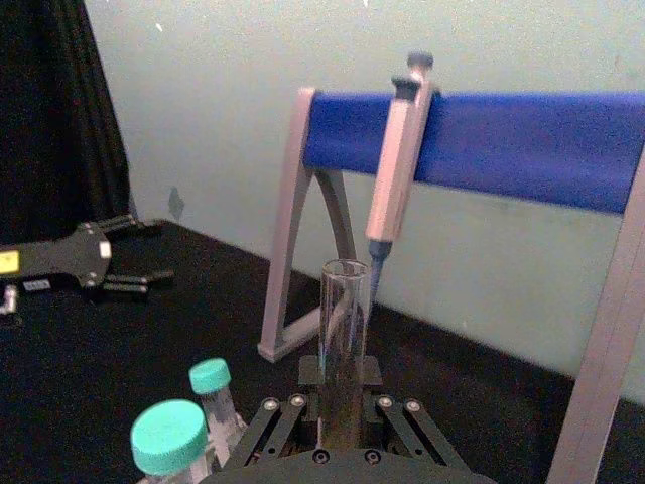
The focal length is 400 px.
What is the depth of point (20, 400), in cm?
38.1
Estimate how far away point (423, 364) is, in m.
0.413
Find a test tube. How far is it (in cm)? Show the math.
Pixel: (168, 433)
Opposite edges: (131, 445), (206, 440)
Size in pixels = sqrt((206 - 131)**2 + (445 - 440)**2) = 75 px
Real size ~ 3.3 cm
Depth = focal length * real size / size in pixels = 400 * 3.3 / 75 = 17.6 cm
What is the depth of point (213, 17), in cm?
58.9
